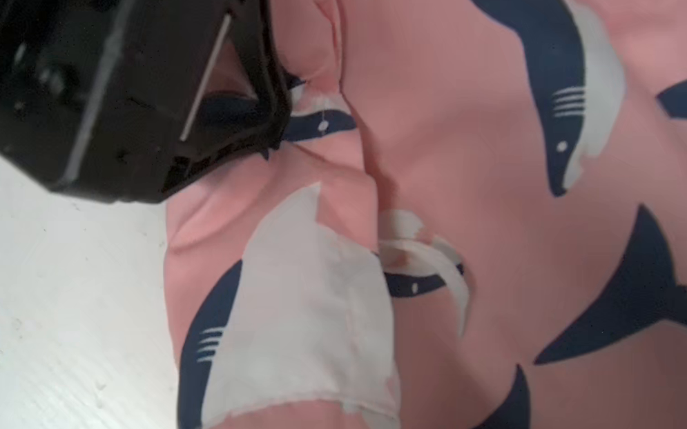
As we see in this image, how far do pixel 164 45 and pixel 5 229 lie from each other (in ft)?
0.458

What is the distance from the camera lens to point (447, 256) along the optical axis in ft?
0.566

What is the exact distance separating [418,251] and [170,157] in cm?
10.1

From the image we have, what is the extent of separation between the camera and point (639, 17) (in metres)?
0.206

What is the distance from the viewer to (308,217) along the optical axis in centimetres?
14.1

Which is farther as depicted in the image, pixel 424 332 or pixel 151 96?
pixel 424 332

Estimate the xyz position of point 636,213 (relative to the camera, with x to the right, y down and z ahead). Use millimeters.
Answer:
(94, 1, 183)

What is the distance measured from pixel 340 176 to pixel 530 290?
0.247 feet

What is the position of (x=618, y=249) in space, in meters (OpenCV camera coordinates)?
(0.088, 0.012, 0.180)

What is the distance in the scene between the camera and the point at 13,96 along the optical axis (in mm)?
80

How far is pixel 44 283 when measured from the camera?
0.532 ft

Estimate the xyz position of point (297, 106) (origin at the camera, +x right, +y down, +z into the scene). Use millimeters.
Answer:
(-17, -35, 165)

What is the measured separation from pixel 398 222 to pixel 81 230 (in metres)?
0.122

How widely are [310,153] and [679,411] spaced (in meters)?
0.142

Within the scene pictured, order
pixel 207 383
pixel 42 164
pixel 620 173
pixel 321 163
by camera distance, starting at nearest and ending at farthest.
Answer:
pixel 42 164
pixel 207 383
pixel 321 163
pixel 620 173

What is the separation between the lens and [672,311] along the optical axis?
0.181 m

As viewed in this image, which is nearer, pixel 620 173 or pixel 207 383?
pixel 207 383

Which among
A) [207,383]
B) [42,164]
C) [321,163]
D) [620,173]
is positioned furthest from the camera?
[620,173]

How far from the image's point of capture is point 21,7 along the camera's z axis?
76 millimetres

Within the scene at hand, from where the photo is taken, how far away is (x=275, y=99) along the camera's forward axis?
148mm

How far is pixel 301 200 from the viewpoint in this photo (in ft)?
0.473

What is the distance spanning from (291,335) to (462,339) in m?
0.076

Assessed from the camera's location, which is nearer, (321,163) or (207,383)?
(207,383)
